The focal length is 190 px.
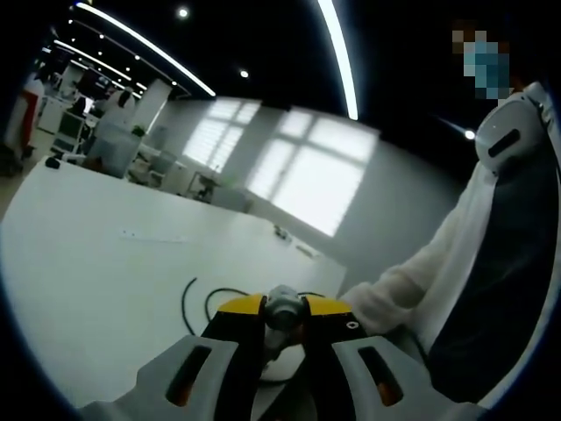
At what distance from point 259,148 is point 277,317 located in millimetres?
3060

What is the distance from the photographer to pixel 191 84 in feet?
11.533

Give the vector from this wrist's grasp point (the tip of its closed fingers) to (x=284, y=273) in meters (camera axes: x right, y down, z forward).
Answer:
(0.008, 0.253, 0.781)

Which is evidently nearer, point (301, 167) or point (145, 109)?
point (301, 167)

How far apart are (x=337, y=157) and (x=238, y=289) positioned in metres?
2.306

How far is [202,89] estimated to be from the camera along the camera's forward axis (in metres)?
3.636

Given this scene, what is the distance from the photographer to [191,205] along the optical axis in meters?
1.127

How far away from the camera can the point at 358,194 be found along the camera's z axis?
225.0 cm

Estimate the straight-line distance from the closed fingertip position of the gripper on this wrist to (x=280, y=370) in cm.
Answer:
33.3

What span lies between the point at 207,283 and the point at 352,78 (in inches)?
77.24

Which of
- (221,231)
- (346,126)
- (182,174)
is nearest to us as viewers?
(221,231)

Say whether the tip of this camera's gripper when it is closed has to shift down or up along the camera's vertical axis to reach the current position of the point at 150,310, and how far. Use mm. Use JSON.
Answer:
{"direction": "down", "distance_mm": 144}

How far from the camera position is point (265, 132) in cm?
292.5

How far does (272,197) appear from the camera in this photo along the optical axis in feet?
9.004

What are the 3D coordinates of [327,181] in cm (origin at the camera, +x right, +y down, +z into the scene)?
(61.5, -39.7, 244.6)

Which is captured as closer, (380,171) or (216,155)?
(380,171)

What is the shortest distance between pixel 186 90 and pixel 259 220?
4.186 m

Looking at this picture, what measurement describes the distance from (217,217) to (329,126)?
2.164 m

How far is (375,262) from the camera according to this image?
2.049 metres

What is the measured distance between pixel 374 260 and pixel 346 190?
973mm

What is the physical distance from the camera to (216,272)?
0.573 m

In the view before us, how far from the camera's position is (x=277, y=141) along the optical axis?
2.820m

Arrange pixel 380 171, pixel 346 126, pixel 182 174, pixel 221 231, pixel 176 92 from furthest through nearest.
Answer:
1. pixel 176 92
2. pixel 182 174
3. pixel 346 126
4. pixel 380 171
5. pixel 221 231

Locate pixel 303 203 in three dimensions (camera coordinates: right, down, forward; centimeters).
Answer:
(29.8, -11.3, 254.9)

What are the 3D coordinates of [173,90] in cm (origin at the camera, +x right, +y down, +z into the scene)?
(-322.3, -359.0, 394.8)

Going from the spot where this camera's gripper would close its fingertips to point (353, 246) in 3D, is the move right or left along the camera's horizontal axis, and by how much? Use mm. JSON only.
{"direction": "right", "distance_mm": 904}

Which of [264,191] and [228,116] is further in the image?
[228,116]
